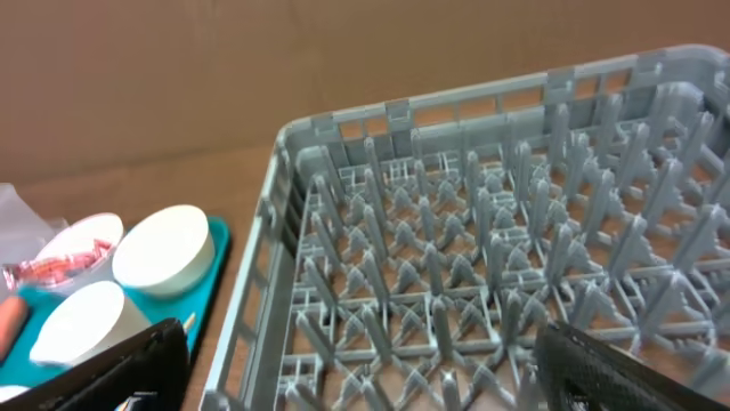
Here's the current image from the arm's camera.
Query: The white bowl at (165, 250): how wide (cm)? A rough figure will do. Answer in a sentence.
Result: That'd be about 12 centimeters.
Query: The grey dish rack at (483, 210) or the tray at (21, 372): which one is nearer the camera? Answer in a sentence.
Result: Pretty sure it's the grey dish rack.
